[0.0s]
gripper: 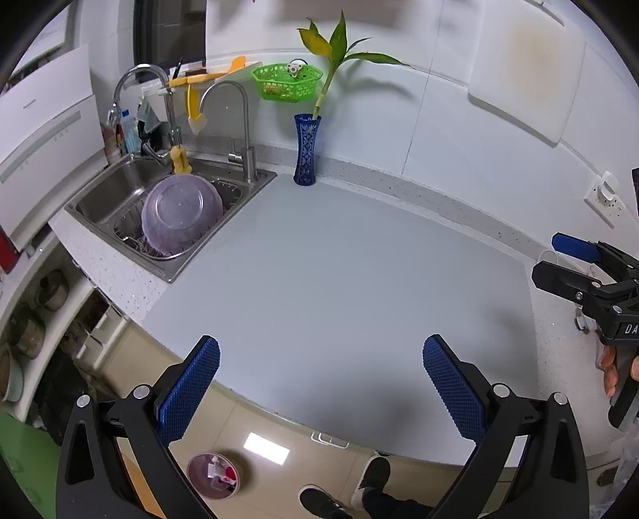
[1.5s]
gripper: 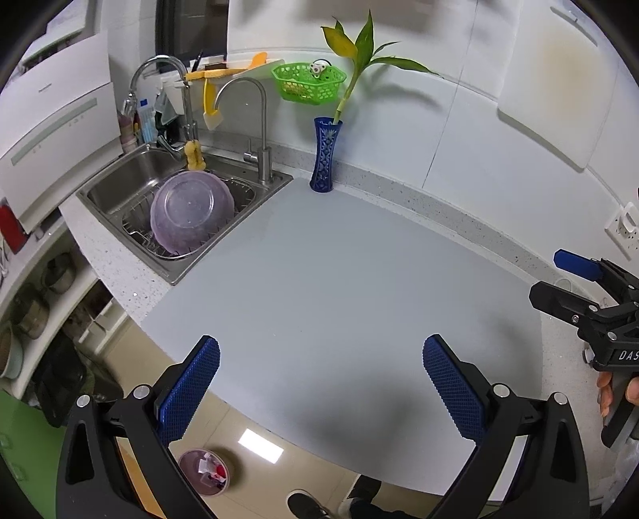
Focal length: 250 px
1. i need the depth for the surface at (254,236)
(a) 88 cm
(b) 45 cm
b
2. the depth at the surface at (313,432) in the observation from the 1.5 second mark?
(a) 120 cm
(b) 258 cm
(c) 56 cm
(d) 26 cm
d
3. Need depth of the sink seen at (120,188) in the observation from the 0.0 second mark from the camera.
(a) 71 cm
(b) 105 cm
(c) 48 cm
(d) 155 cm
a
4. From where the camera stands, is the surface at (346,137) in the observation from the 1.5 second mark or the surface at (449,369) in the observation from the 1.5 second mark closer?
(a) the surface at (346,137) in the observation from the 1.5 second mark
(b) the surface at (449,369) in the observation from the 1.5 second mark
b
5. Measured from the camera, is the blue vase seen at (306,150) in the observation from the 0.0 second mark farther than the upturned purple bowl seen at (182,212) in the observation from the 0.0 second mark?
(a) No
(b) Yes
b
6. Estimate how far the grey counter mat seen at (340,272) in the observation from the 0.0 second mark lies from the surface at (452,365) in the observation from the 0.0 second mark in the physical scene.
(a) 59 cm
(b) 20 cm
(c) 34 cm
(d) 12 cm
c
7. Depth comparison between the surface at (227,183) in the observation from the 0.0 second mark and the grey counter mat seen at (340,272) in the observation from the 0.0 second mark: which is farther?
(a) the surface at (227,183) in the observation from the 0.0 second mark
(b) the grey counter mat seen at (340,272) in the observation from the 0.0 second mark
a
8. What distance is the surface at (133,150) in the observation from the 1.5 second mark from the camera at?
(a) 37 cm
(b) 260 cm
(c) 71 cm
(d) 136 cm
c
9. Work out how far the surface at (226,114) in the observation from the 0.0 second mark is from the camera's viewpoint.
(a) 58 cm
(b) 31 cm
a
